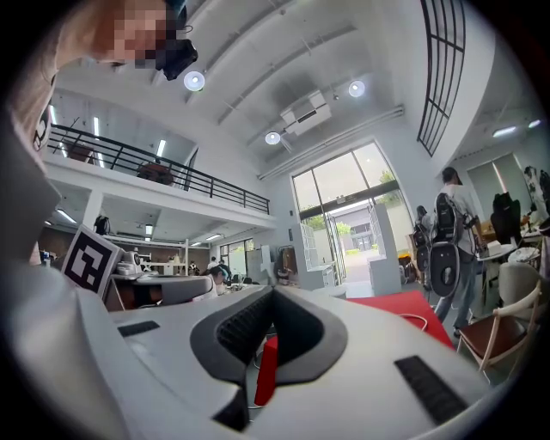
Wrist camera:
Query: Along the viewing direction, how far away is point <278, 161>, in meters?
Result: 4.438 m.
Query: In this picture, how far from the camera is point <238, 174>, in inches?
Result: 150.7 in.
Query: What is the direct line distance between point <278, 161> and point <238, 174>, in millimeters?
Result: 1525 mm.
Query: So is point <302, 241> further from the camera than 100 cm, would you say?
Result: Yes.
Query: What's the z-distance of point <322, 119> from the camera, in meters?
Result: 3.025 m.
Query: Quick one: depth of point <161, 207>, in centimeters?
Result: 199.4 cm.
